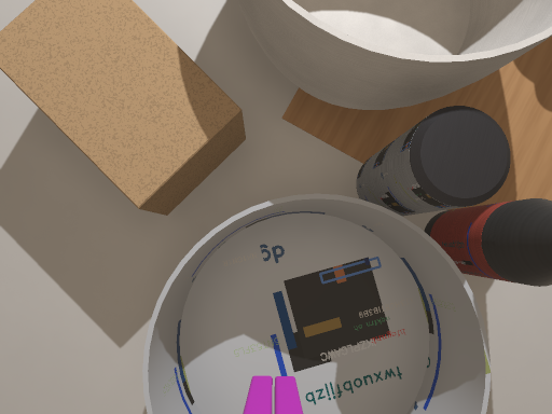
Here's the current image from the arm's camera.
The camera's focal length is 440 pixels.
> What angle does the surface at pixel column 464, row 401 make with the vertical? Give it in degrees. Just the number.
1
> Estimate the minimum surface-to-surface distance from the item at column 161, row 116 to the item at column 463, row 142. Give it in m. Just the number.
0.094
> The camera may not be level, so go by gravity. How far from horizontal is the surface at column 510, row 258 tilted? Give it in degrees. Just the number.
69
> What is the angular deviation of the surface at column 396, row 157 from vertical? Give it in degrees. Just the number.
0
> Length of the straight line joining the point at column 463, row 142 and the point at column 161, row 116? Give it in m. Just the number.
0.173
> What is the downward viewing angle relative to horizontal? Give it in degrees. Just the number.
86
